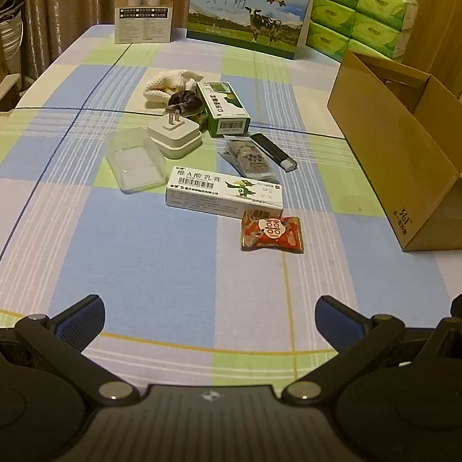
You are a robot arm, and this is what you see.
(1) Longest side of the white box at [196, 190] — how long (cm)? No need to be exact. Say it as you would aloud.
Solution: twelve centimetres
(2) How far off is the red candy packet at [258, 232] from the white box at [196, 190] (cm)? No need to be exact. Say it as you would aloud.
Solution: eight centimetres
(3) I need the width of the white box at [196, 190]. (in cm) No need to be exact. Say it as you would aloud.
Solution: five centimetres
